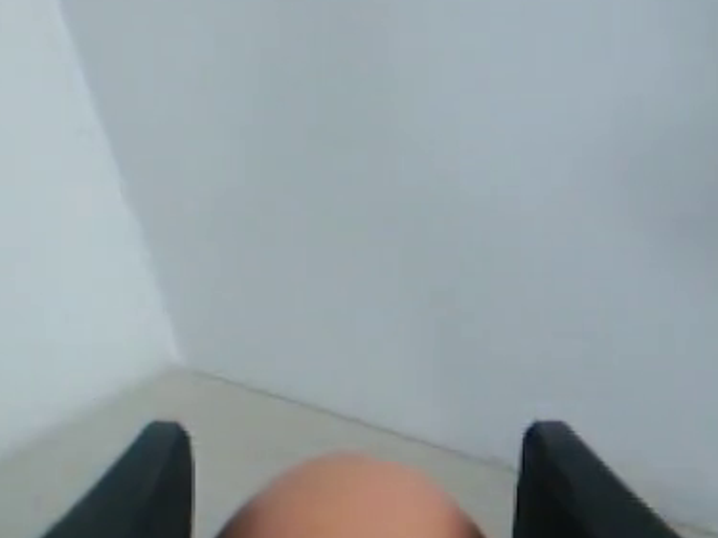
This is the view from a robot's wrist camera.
From the camera's viewpoint, the closer of the surface at (619,284) and the surface at (73,236) is the surface at (619,284).
The surface at (163,267) appears at a camera distance of 842 mm.
The camera depth at the surface at (16,502) is 711 mm.
The z-distance from the camera to the surface at (196,129) is 708 mm.
The real-world distance between the surface at (163,267) and the surface at (619,284) is approximately 483 mm.
In camera coordinates, the surface at (573,519) has a depth of 92 mm.
The vector from the surface at (73,236) to the surface at (196,129) has a length of 192 mm.
